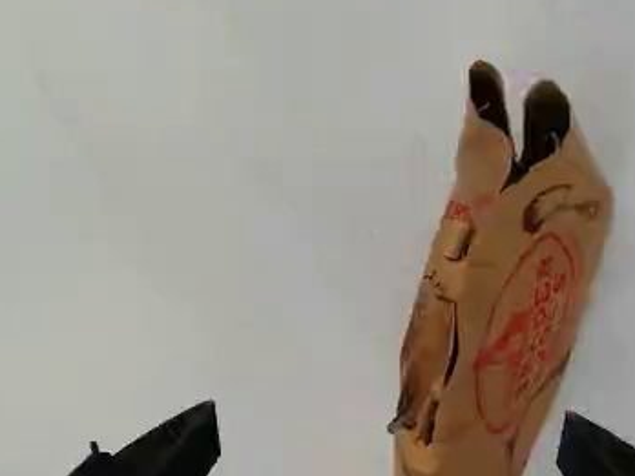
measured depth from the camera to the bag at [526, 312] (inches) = 13.2
